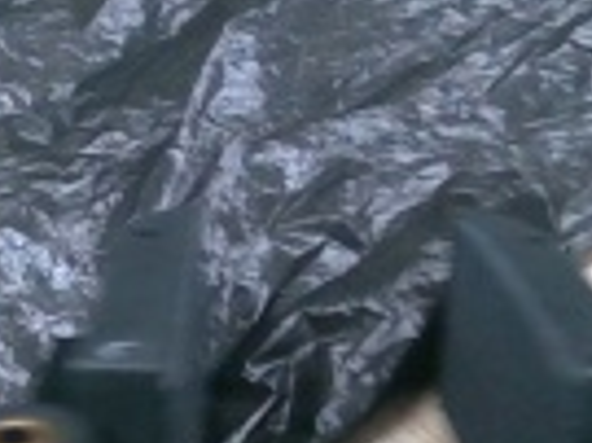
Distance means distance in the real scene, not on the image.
distance pixel 401,432 to pixel 304,370: 14 mm.
viewer distance to pixel 506,138: 140 mm.
distance camera to pixel 537,129: 141 mm.
depth reading for pixel 304,370: 115 mm.
